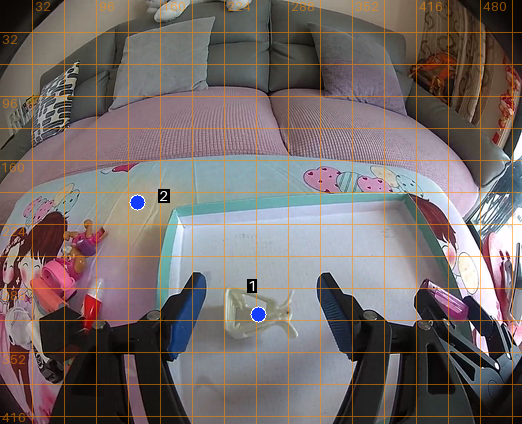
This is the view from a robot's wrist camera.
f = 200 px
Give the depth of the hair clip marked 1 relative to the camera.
Its depth is about 4.4in.
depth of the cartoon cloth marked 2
8.9in, roughly.
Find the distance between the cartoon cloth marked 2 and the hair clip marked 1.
Approximately 8.4in.
